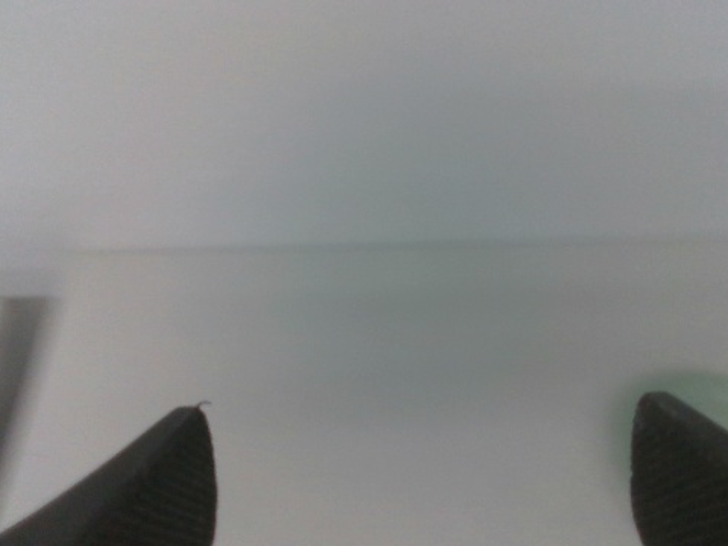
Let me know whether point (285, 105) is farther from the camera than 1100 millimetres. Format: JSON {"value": false}
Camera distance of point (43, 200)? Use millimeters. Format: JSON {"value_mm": 645}
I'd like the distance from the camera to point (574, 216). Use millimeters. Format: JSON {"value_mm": 701}
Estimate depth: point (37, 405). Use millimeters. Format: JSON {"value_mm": 554}
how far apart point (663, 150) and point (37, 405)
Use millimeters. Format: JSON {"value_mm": 597}
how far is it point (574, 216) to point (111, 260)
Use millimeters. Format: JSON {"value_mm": 463}
